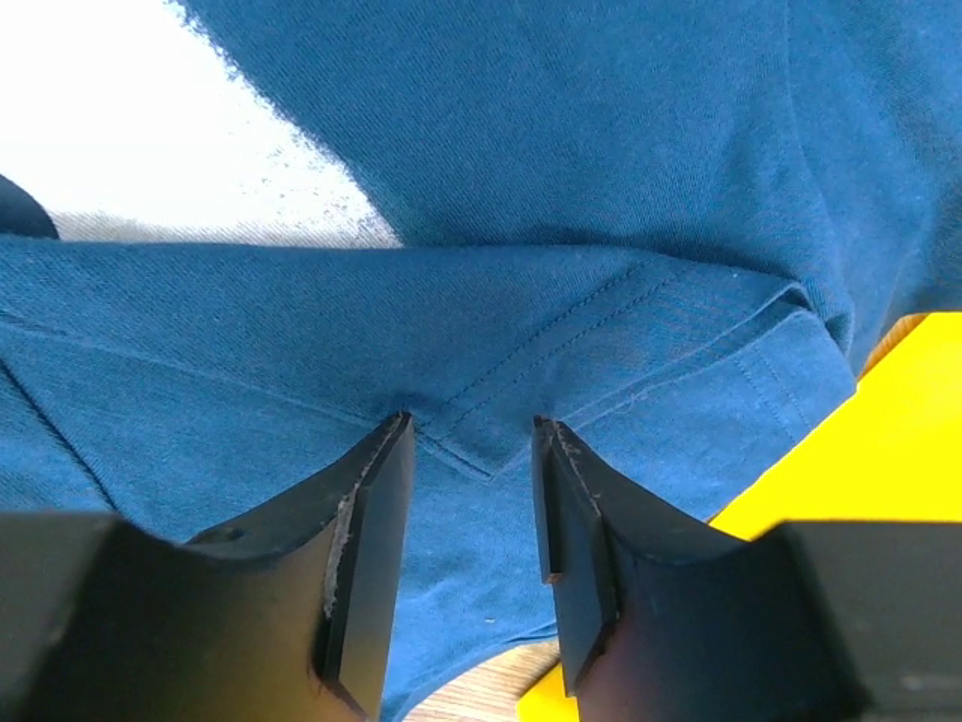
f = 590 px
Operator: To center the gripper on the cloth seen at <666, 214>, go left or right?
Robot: Right
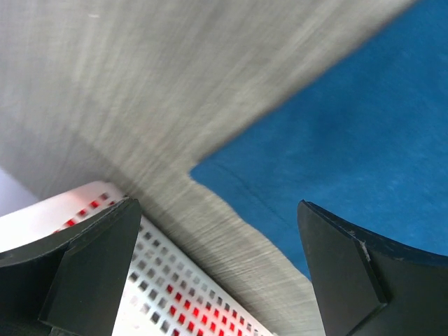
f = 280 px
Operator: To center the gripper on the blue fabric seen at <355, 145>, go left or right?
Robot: Right
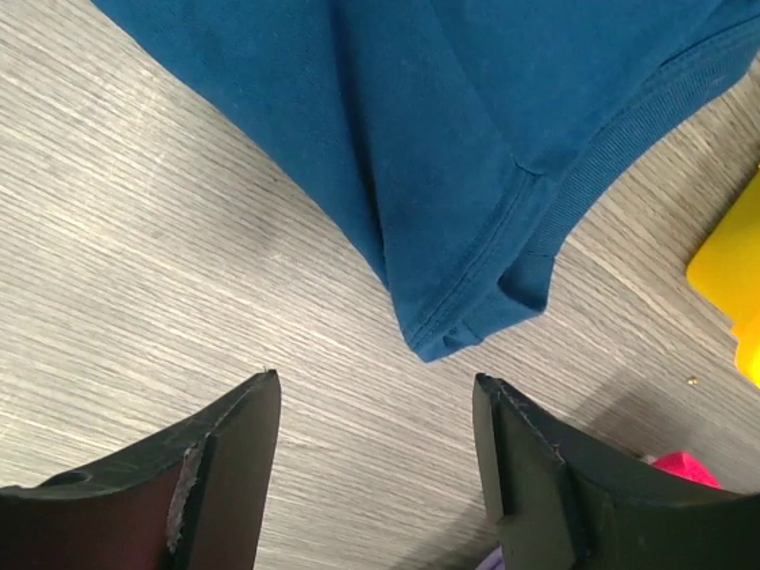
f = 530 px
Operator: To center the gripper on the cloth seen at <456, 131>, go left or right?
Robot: Right
